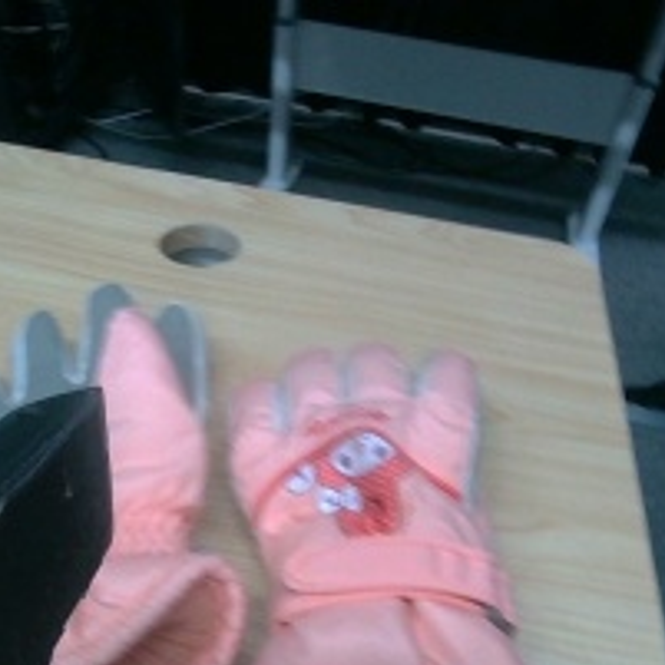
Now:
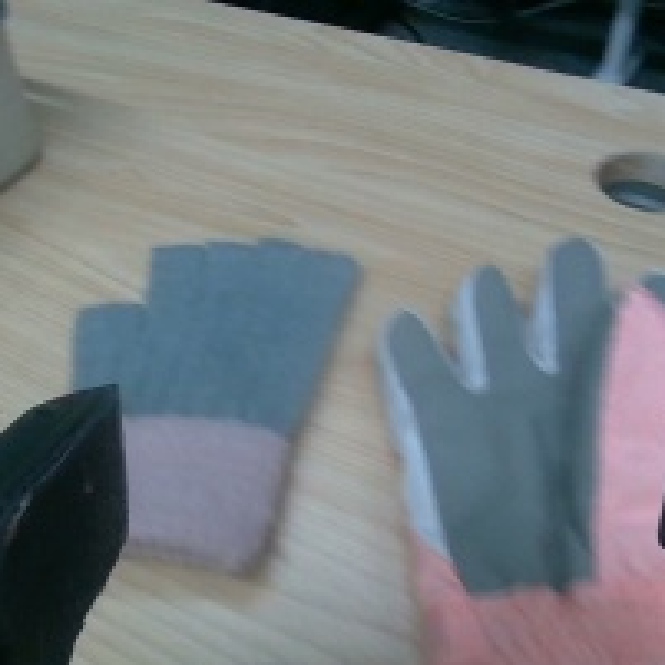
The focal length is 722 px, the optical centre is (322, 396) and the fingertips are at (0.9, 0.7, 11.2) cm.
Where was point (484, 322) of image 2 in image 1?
[31, 353]
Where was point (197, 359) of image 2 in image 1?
out of view
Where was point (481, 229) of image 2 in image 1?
[56, 289]
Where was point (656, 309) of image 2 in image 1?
[135, 321]
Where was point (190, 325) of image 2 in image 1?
out of view
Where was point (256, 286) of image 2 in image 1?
out of view
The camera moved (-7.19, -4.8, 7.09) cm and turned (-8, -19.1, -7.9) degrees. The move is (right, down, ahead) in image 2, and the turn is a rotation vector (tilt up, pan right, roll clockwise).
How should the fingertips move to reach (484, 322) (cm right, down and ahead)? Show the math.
Match in image 1: (31, 353)
Lens distortion: small
With the camera's turn undone = (31, 353) rotated by (8, 19.1, 7.9) degrees = (297, 235)
Disparity in x = 297 − 484 = -187 px
Pixels from centre = 297 − 322 = -25 px
Depth = (focal length × move right − pixels from centre × move ahead) ÷ disparity = (722 × (-7.19) − (-25) × 7.09) ÷ (-187) = (-5191.18 − (-177.25)) ÷ (-187) = -5013.93 ÷ (-187) = 26.8 cm
Right of the camera = (x − centre x) × depth ÷ focal length = (484 − 322) × 26.8 ÷ 722 = 6.0 cm
Down from the camera = (y − centre y) × depth ÷ focal length = (322 − 396) × 26.8 ÷ 722 = -2.7 cm
From the fingertips = (right, down, depth) − fingertips = (6.0, -2.7, 26.8) − (0.9, 0.7, 11.2) = (5.1, -3.4, 15.6) cm
Between the fingers? no
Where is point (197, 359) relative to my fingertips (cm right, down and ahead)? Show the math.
Match in image 1: out of view, so can't triangulate
Depth by eye ≈ 27.9 cm
Right of the camera = (x − centre x) × depth ÷ focal length = (197 − 322) × 27.9 ÷ 722 = -4.8 cm
Down from the camera = (y − centre y) × depth ÷ focal length = (359 − 396) × 27.9 ÷ 722 = -1.4 cm
From the fingertips = (right, down, depth) − fingertips = (-4.8, -1.4, 27.9) − (0.9, 0.7, 11.2) = (-5.7, -2.1, 16.7) cm
Between the fingers? no
